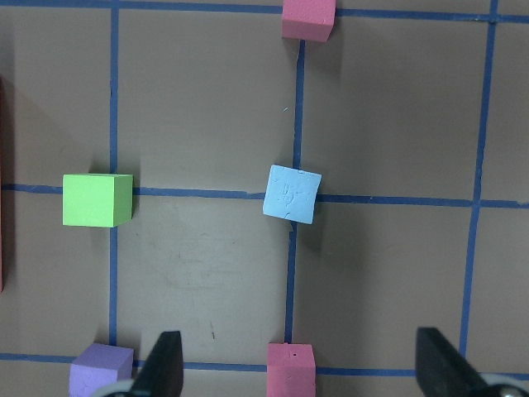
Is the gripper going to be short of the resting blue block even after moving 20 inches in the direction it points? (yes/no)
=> no
